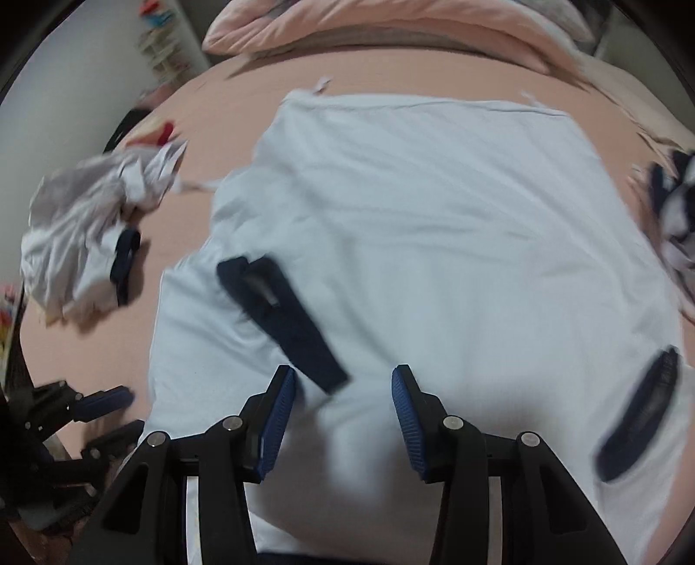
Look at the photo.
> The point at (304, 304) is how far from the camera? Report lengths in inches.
roughly 5.8 inches
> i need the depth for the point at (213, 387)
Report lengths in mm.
roughly 134 millimetres
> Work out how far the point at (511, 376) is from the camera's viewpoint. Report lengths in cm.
roughly 11.5 centimetres
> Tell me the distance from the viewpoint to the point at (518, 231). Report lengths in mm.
roughly 147 millimetres
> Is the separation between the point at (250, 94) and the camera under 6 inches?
no
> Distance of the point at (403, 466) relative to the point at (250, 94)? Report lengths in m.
roughly 0.575 metres
